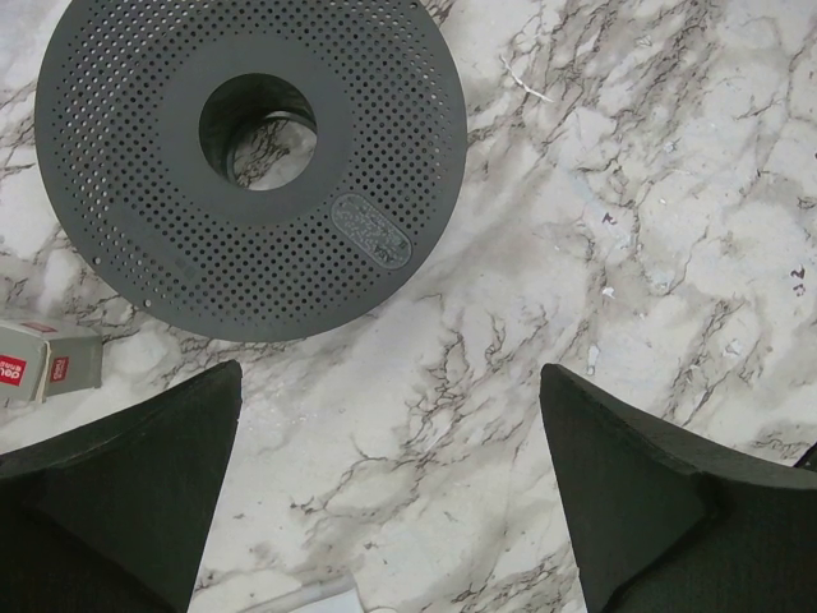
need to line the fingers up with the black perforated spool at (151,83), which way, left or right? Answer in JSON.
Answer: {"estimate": "left"}
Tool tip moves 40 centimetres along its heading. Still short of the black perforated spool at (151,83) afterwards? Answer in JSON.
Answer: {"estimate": false}
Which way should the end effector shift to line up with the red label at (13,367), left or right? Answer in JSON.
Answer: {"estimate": "left"}
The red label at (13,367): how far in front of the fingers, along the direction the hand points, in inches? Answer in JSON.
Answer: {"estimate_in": 2.1}
